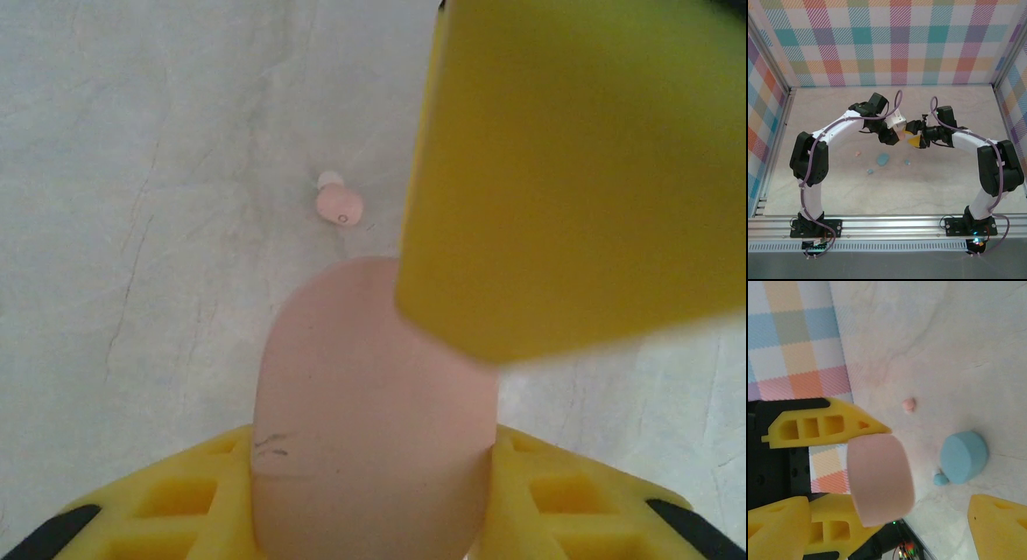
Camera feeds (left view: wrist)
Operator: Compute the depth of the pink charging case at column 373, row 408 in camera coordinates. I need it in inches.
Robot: 2.7
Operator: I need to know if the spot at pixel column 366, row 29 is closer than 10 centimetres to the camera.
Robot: No
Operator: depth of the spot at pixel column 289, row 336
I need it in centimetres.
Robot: 7.0
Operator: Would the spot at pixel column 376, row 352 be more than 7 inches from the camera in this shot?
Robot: No
